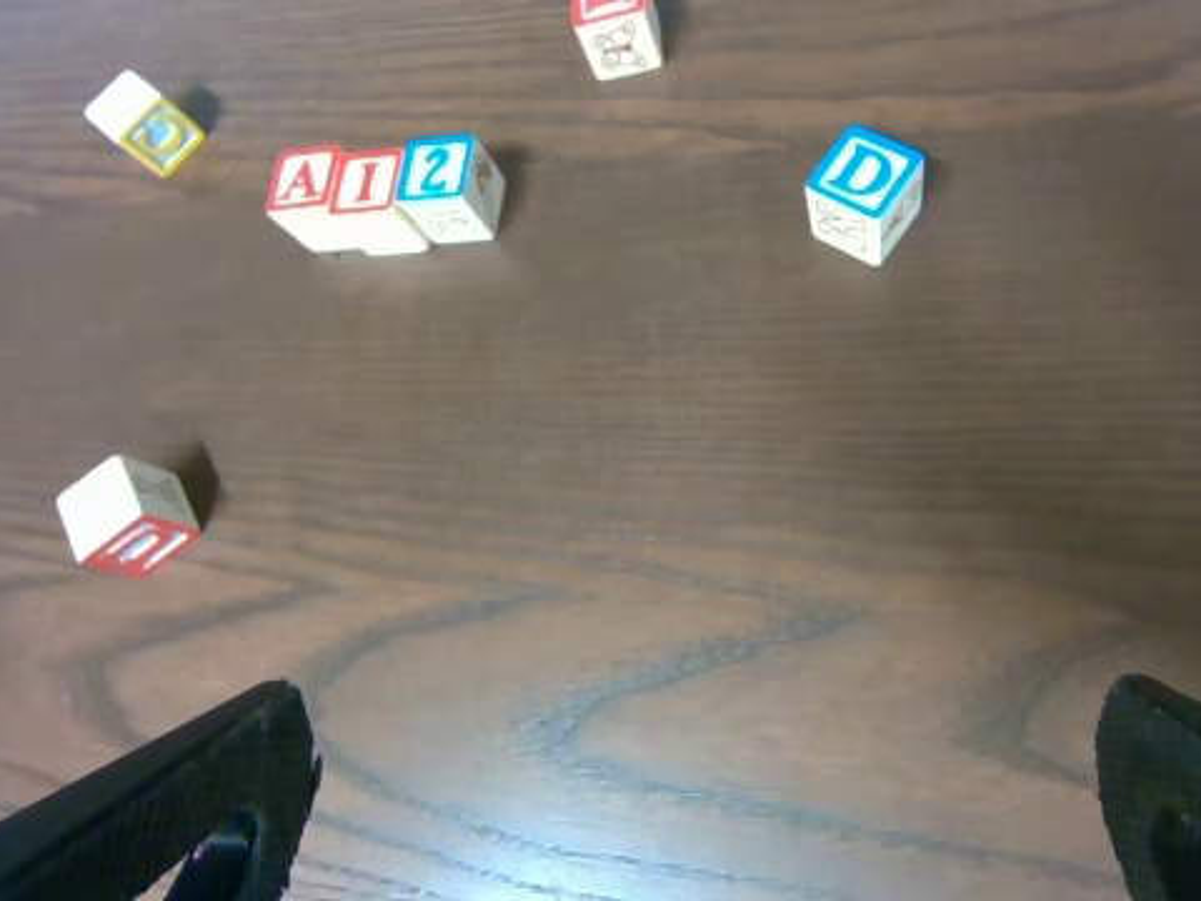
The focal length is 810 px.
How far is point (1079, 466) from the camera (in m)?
0.26
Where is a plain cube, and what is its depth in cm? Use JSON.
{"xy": [631, 51], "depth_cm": 33.7}
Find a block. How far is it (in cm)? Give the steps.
Position in the image: (864, 186)
Edges: (838, 245), (891, 140)
Span in the image = sqrt((891 - 838)**2 + (245 - 140)**2) = 118 px
Actual span ~ 3.9 cm
Depth = focal length * actual span / span in the image = 810 * 3.9 / 118 = 26.8 cm
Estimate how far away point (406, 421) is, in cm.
31.5
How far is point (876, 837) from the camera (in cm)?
23.6
